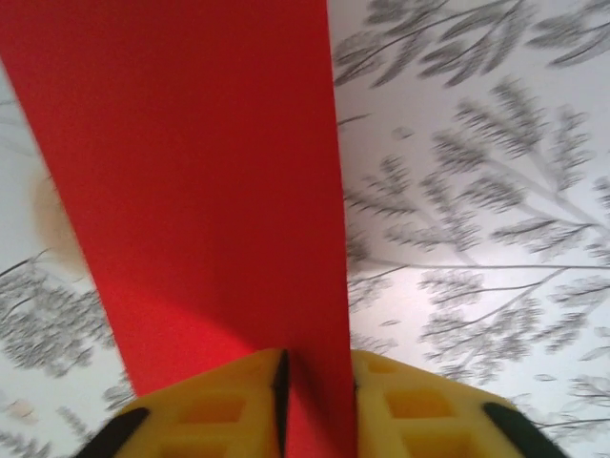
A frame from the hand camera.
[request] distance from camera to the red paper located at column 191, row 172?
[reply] 10.6 centimeters from the camera.
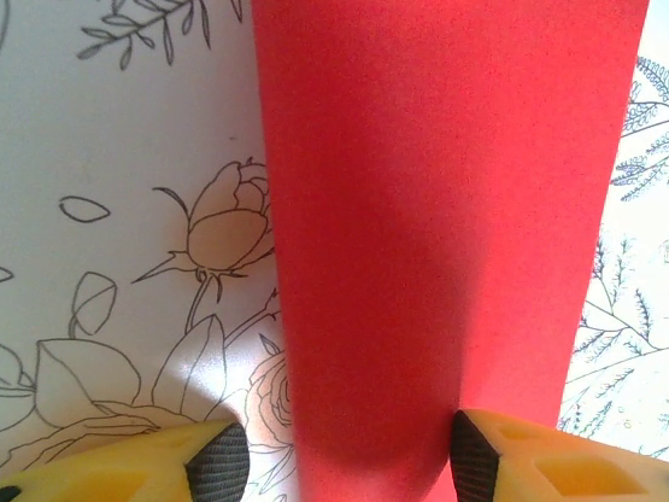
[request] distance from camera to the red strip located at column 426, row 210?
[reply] 8.4 centimeters from the camera.
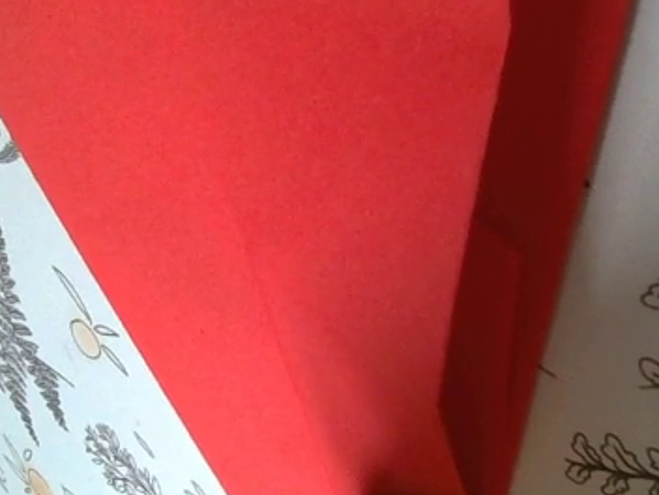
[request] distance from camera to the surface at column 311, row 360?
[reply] 8.9 centimeters from the camera.
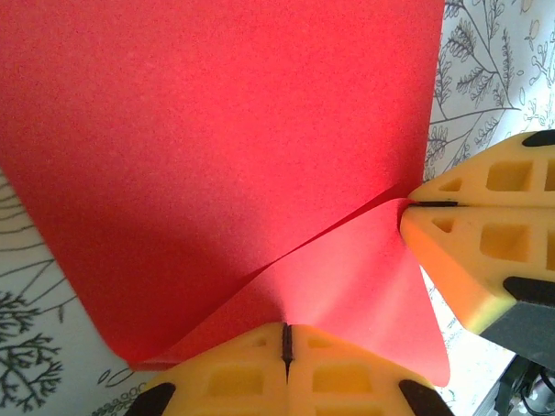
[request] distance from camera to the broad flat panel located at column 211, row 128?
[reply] 6.4 centimeters from the camera.
